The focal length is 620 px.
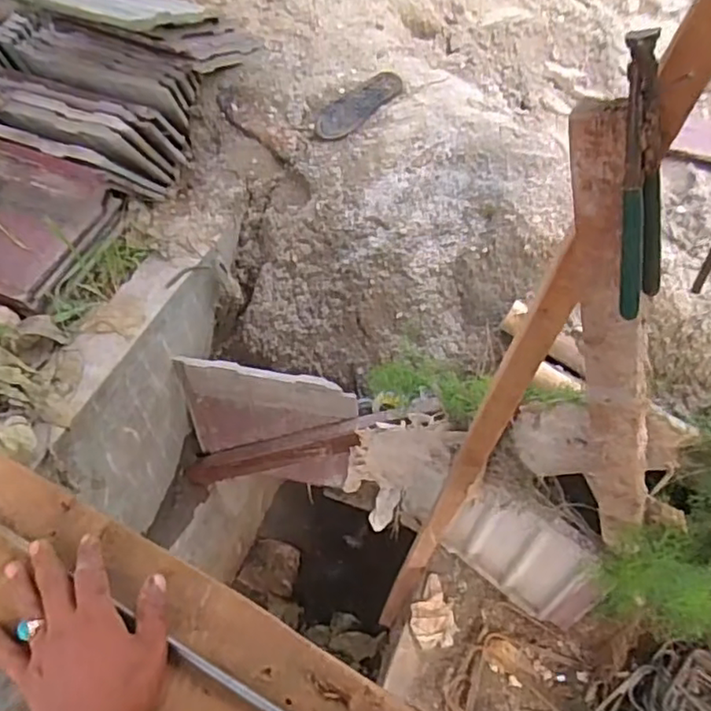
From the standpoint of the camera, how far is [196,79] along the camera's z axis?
1369 millimetres

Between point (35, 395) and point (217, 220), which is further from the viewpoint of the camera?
point (217, 220)

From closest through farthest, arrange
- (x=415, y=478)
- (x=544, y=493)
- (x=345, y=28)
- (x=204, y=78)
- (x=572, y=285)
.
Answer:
(x=572, y=285) → (x=544, y=493) → (x=415, y=478) → (x=204, y=78) → (x=345, y=28)

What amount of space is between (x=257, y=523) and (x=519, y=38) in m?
1.62

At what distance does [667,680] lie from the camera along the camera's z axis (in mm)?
1101

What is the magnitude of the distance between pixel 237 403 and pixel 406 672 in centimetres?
65.0

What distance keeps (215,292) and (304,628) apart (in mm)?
1011

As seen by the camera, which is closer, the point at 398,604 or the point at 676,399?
the point at 676,399

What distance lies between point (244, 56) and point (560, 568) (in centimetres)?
131.6

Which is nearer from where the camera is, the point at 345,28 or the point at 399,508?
the point at 399,508

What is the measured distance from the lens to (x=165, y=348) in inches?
50.64

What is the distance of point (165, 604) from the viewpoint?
47.3 centimetres

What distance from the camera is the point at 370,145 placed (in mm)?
1399

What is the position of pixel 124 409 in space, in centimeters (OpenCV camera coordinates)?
(-44.5, 10.4, 120.3)

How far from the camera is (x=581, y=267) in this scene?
23.29 inches

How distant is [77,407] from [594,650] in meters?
1.07

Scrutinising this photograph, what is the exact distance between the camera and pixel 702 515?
92.8cm

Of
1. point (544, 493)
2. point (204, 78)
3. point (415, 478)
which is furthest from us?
point (204, 78)

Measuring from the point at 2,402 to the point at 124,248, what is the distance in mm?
394

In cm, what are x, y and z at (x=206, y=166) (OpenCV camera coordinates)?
(-33.2, -42.1, 139.0)

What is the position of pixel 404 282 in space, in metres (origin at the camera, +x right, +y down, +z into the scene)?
(0.100, -0.148, 1.272)

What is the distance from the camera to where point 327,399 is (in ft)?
4.11

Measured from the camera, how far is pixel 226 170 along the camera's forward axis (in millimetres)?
1388
